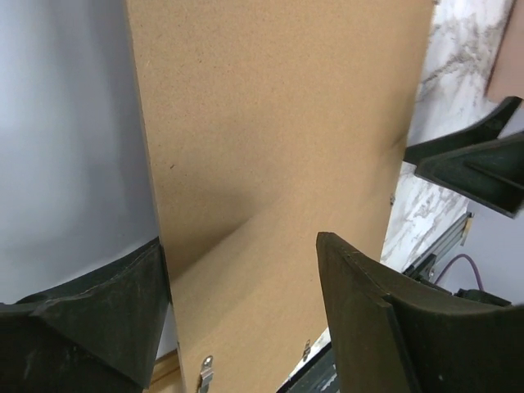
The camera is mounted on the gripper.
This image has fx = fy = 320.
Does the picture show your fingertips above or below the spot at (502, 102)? In the picture, the fingertips are below the spot at (502, 102).
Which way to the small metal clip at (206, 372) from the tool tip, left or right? Hmm, left.
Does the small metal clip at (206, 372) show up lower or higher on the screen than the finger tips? In the camera image, the small metal clip at (206, 372) appears lower than the finger tips.
